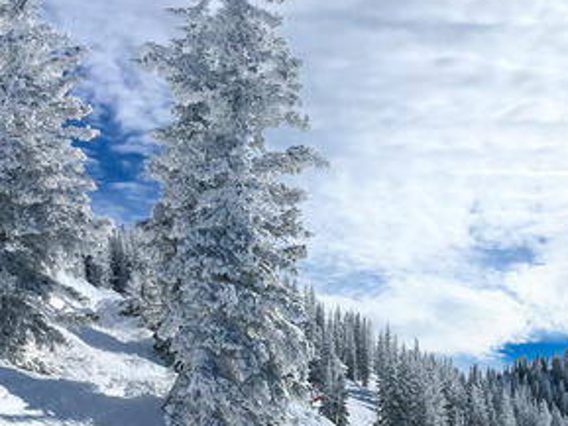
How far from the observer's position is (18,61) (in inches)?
895

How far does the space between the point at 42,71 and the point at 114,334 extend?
15266 mm

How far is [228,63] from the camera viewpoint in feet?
65.6

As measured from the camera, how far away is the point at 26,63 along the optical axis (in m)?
22.8

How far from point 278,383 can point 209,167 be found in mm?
5834

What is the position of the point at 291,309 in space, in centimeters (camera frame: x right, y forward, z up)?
(23, 1898, -259)

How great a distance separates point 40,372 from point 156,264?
245 inches

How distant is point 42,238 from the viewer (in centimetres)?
2337

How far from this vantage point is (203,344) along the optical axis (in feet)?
59.0

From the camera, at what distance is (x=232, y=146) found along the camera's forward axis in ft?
64.3

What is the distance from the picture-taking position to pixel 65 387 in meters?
22.5

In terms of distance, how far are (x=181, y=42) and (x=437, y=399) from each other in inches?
2285

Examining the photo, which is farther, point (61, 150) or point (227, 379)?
point (61, 150)

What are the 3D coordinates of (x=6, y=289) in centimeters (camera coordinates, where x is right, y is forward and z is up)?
(-818, 2204, -238)

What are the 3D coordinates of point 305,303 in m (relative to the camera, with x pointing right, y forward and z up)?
(0.61, 19.40, -2.49)

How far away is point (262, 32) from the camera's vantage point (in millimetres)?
20387

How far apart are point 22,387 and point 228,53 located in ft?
36.7

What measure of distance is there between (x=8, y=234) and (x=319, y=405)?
51.9 m

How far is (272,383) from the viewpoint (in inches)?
719
